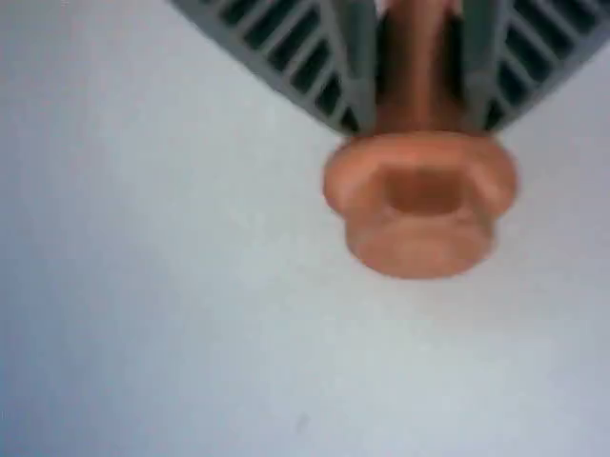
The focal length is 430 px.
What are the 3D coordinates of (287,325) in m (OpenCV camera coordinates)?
(-0.006, 0.034, 0.150)

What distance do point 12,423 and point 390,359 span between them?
153 mm

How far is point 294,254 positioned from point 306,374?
0.049 m

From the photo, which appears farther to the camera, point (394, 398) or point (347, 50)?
point (394, 398)

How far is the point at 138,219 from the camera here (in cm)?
13.7

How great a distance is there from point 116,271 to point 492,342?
131mm

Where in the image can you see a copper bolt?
[418, 205]

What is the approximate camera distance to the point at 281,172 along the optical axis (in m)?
0.129

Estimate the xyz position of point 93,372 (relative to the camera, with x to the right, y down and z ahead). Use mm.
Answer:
(-78, 54, 161)

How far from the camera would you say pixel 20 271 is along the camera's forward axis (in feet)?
0.478

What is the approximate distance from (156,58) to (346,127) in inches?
2.63

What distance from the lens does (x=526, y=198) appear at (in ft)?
0.428

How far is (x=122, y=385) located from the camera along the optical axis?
16.3 cm

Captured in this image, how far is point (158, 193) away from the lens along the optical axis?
0.133 metres

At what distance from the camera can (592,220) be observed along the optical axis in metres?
0.132

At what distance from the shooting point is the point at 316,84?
74mm

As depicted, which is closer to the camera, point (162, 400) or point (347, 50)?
point (347, 50)
